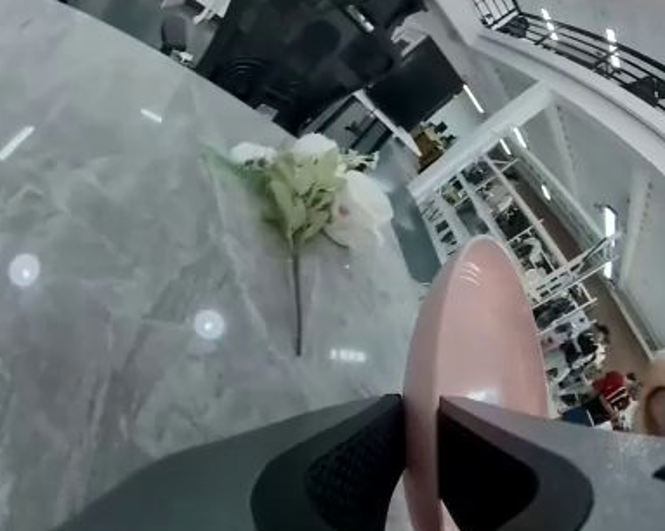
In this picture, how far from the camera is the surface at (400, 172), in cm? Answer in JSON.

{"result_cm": 376.4}

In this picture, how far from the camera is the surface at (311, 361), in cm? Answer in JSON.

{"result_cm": 28.7}

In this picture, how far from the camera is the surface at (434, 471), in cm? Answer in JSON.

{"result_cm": 7.9}

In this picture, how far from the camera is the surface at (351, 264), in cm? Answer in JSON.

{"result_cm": 43.4}

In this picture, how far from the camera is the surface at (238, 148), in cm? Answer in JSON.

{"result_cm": 36.6}

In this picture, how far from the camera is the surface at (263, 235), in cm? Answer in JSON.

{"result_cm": 34.8}

